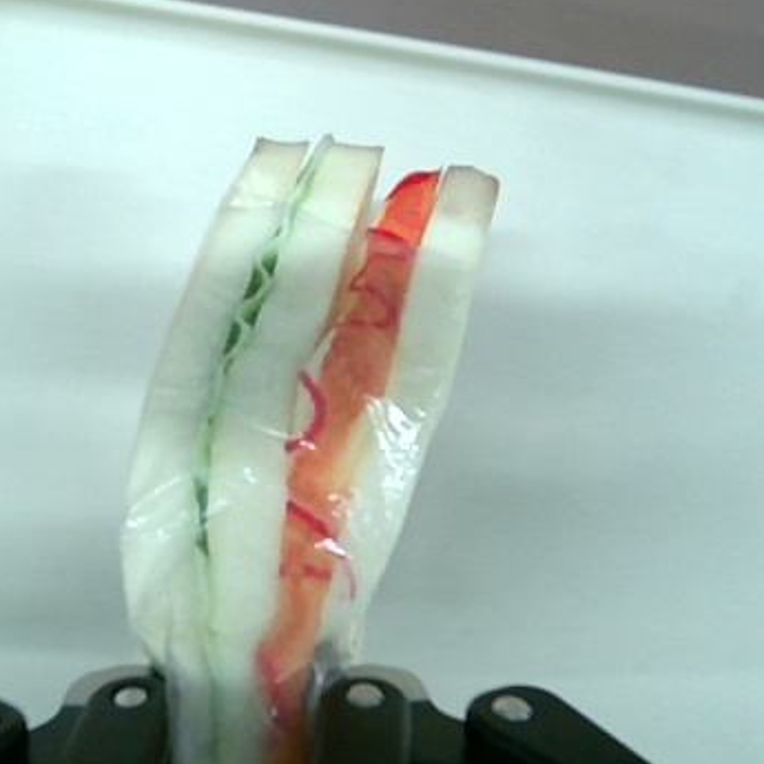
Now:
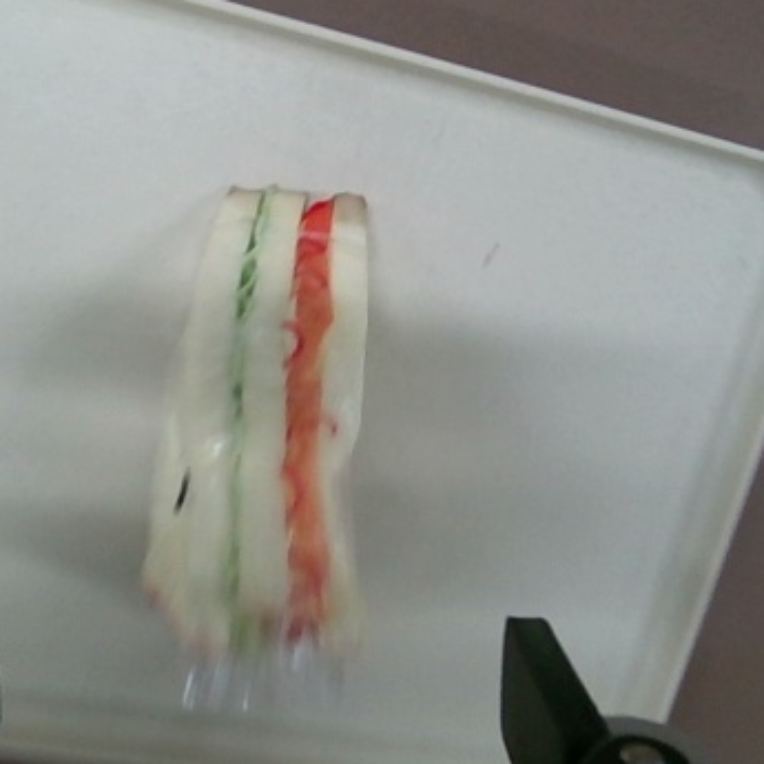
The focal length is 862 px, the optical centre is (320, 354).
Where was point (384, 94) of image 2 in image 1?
[633, 132]
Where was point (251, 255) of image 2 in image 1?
moved
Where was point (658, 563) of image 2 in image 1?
out of view
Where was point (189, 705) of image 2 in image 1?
out of view
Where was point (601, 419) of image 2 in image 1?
out of view
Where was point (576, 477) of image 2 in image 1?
out of view
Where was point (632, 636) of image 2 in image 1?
out of view
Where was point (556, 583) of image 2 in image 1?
out of view
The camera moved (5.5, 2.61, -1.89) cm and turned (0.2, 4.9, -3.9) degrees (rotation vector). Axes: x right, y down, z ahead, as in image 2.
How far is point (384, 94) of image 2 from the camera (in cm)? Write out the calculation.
In image 1: (633, 132)
Lens distortion: small
Corrected for the turn = (633, 132) rotated by (-0.2, -4.9, 3.9) degrees = (565, 160)
Shift in x = 565 - 384 = 181 px
Pixels from centre = 565 - 320 = 245 px
Depth = (focal length * move right - pixels from centre * move ahead) / shift = (862 * 5.5 - 245 * (-1.89)) / 181 = (4741 - (-463.05)) / 181 = 5204.05 / 181 = 28.8 cm
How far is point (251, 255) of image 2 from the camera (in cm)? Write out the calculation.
In image 1: it moved, so can't triangulate
Depth ~ 24.6 cm
